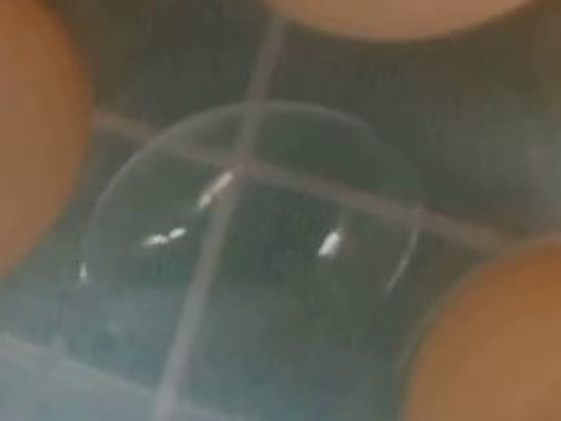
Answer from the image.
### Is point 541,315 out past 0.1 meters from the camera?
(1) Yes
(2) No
1

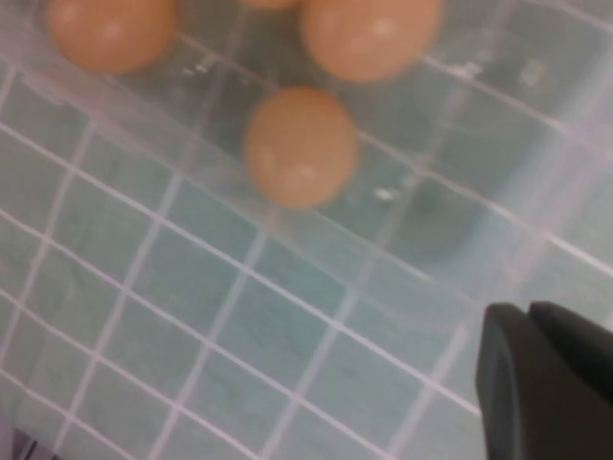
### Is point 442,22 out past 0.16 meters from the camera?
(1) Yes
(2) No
1

